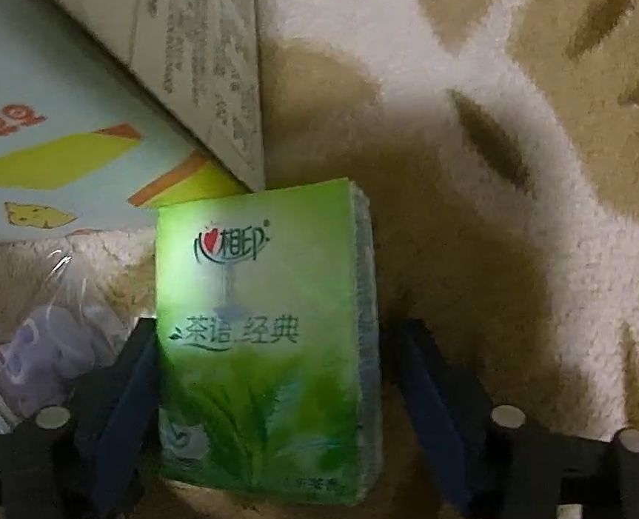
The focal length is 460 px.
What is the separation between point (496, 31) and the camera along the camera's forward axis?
0.129 meters

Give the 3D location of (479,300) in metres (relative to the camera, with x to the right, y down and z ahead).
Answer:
(0.043, 0.012, 0.119)

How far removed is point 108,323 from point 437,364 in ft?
0.334

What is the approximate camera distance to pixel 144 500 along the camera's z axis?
0.128m

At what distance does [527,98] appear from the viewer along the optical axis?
0.406 feet

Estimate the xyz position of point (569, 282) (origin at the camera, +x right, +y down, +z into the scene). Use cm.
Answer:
(7.0, 0.8, 11.4)

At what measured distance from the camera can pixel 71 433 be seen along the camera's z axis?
0.072 metres

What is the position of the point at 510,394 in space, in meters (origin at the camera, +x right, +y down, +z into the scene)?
(0.052, 0.037, 0.113)

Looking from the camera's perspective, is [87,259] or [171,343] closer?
[171,343]

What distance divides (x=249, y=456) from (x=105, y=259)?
3.24 inches

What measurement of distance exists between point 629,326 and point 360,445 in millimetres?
83

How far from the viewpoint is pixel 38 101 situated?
5.6 cm

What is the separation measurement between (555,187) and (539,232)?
0.58 inches

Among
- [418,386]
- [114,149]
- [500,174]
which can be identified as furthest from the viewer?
[500,174]

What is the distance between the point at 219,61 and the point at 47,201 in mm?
57

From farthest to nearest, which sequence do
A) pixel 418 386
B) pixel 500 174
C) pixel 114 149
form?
pixel 500 174
pixel 418 386
pixel 114 149

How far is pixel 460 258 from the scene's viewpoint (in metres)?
0.121

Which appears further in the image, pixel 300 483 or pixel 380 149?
pixel 380 149

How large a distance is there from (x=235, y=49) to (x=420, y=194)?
0.065 meters

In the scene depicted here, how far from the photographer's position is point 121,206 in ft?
0.368

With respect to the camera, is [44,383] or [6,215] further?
[44,383]

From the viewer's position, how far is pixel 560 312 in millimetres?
113

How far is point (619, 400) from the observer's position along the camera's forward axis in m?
0.106
